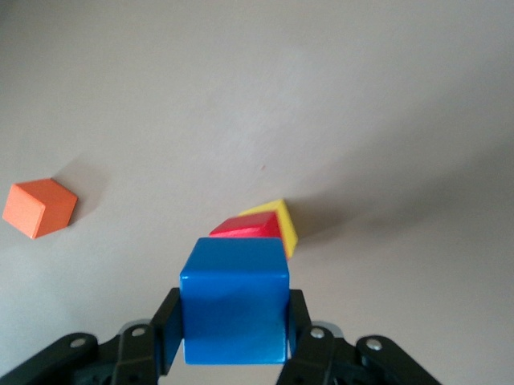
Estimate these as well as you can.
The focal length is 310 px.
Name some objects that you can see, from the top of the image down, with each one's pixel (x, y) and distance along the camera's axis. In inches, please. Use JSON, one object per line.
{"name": "orange cube", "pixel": [38, 208], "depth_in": 13.8}
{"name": "red cube", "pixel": [264, 224], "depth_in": 9.3}
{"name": "yellow cube", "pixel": [290, 237], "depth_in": 12.0}

